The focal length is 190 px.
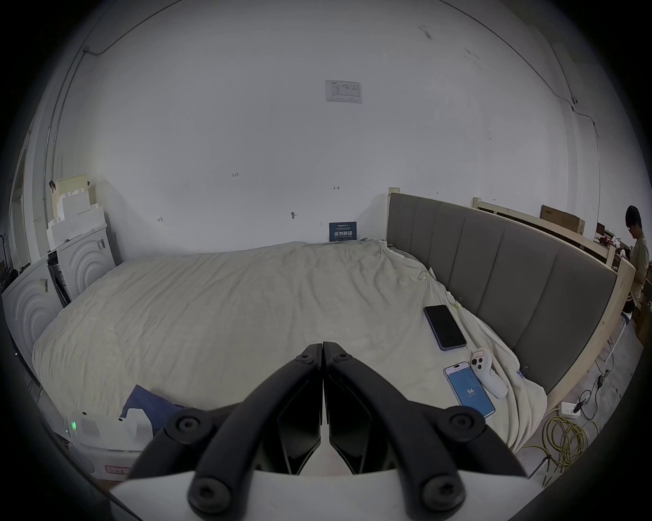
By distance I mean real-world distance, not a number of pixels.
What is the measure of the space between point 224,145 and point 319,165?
0.604 meters

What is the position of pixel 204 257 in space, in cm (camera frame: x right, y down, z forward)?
(-74.4, -2.3, 103.4)

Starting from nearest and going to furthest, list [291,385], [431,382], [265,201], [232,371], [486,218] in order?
[291,385], [431,382], [232,371], [486,218], [265,201]

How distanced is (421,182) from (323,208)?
2.323 feet

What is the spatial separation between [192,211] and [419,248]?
134.9cm

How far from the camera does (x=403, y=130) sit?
39.92 inches

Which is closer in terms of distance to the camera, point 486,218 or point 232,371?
point 232,371

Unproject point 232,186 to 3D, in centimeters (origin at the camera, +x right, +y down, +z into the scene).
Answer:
(-57.9, -45.7, 104.0)

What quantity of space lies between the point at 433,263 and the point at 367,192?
67.5 centimetres

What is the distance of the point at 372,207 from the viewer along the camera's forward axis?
120.0 centimetres

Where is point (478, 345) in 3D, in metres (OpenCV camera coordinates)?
(0.388, 0.216, 0.360)

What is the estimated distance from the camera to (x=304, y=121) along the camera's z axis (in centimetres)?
94.6

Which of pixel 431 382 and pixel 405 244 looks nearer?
pixel 431 382

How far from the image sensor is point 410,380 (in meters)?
0.332

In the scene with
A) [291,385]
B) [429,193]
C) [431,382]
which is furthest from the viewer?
[429,193]

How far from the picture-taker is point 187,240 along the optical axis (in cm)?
111.8

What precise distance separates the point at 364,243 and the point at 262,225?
0.640 m

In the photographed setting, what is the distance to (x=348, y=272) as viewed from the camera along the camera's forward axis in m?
0.779

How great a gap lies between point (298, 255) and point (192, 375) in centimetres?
73.8

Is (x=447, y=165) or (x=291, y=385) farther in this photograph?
(x=447, y=165)

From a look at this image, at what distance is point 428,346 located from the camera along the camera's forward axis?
407mm

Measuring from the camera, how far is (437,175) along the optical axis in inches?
45.39

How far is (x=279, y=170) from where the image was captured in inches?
41.17
